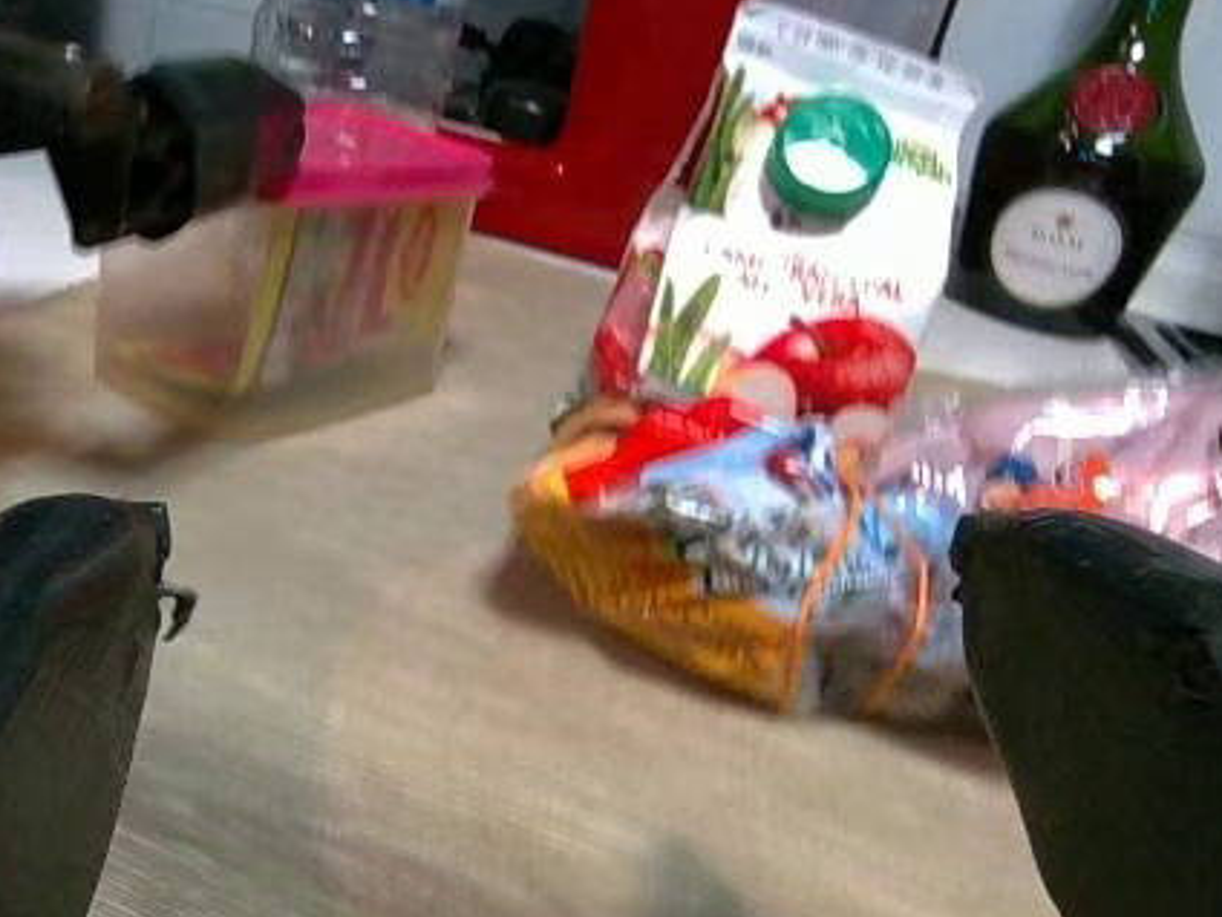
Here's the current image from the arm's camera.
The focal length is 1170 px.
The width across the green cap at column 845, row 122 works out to 1.1 inches.
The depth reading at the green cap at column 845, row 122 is 10.9 inches.
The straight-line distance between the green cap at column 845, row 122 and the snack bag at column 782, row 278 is 1.6 inches.
